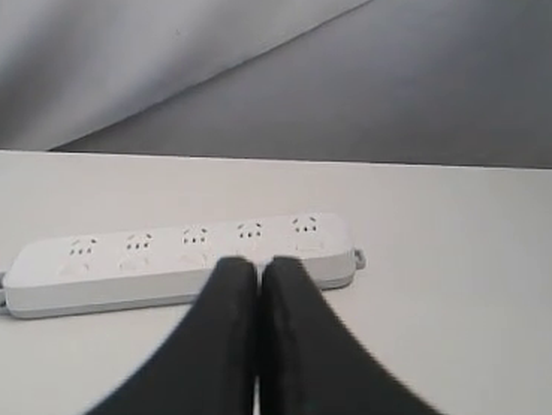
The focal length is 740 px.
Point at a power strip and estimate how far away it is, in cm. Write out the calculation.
Location: (172, 259)
Opposite edges: (4, 282), (355, 247)
Size in the image = √((355 - 4)² + (282 - 247)²) = 353 px
True size ≈ 24.6 cm
Distance from the camera = focal length × true size / size in the image = 740 × 24.6 / 353 = 51.6 cm
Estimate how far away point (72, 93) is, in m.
1.049
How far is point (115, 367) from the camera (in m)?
0.464
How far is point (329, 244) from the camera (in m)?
0.524
